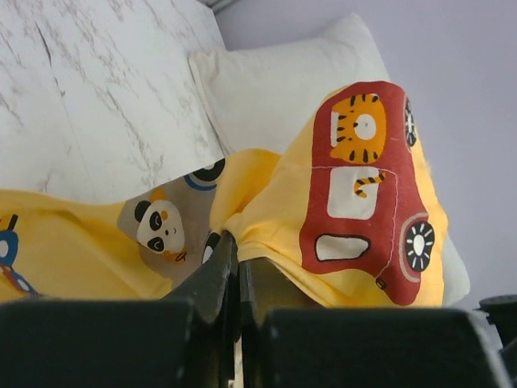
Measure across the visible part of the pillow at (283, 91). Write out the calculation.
True size ≈ 36.4 cm
Endpoints: (206, 111), (384, 67)
Size in the image = sqrt((384 - 206)^2 + (111 - 67)^2) = 183 px
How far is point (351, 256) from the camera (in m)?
0.124
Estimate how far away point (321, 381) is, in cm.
2.9
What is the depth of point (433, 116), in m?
0.731
